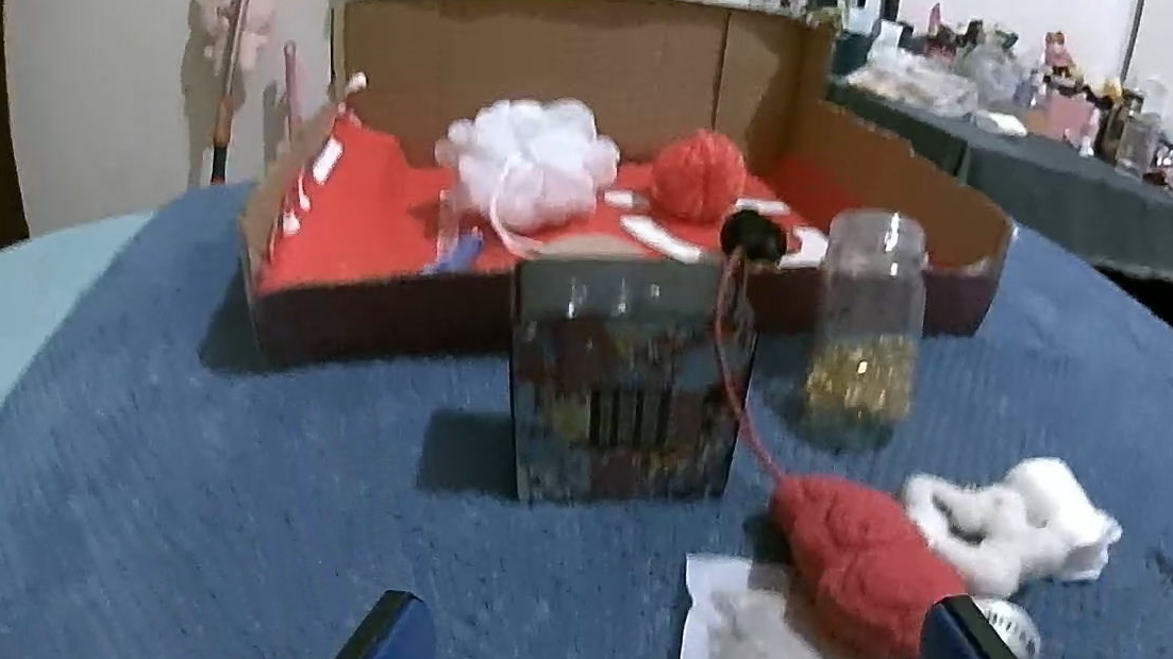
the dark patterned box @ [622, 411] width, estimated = 0.06 metres
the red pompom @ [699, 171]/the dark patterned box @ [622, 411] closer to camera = the dark patterned box
